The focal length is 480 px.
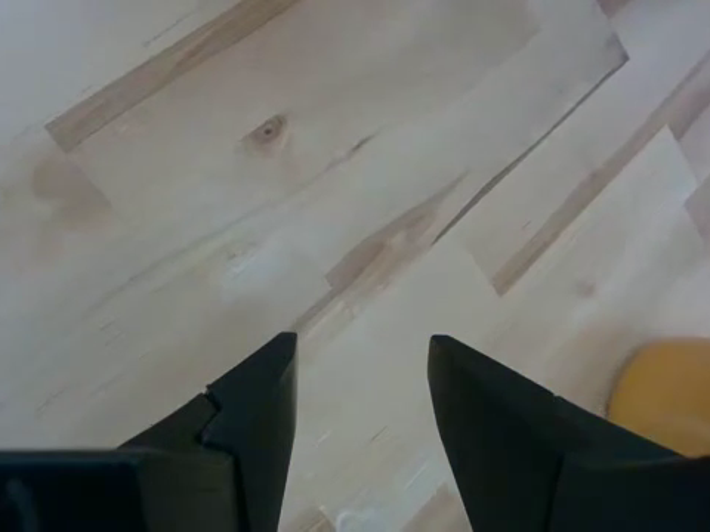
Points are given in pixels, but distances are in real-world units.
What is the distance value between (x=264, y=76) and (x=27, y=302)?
127 millimetres

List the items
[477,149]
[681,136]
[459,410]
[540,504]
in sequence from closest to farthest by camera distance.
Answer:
[540,504] → [459,410] → [477,149] → [681,136]

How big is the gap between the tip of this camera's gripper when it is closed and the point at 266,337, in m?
0.095

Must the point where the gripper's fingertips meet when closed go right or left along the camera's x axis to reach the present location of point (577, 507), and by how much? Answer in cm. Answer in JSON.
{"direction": "right", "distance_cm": 2.3}

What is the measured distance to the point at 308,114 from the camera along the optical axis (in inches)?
8.13

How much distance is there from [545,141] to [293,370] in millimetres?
217

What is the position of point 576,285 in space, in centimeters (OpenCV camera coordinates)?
(11.7, 1.1, 26.3)

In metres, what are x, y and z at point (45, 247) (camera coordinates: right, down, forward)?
(-0.112, -0.007, 0.164)

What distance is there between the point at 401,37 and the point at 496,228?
0.334 feet

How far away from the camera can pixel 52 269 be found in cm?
16.5

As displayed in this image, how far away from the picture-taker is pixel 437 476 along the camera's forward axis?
22.7cm

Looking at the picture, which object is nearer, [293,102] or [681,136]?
[293,102]

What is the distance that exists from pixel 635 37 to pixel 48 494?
346 millimetres

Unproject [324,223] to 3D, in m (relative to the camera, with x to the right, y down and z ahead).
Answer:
(-0.013, -0.018, 0.208)

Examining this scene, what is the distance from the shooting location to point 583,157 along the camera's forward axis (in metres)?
0.268

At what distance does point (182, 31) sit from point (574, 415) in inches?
7.54

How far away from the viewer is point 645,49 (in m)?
0.290

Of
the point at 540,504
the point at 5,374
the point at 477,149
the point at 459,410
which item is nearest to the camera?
the point at 540,504

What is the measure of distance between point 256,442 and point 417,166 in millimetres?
181

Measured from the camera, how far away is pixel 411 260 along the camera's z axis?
224mm

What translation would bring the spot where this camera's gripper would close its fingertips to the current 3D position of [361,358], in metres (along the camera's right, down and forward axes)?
(0.000, 0.020, 0.103)

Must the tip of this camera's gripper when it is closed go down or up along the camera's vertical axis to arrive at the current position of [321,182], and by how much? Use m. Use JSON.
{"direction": "up", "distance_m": 0.057}

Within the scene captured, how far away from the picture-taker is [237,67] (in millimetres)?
195

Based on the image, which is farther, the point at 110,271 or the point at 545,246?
the point at 545,246

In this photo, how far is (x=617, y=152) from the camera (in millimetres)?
278

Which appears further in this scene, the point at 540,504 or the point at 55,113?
the point at 55,113

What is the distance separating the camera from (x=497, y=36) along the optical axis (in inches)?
9.75
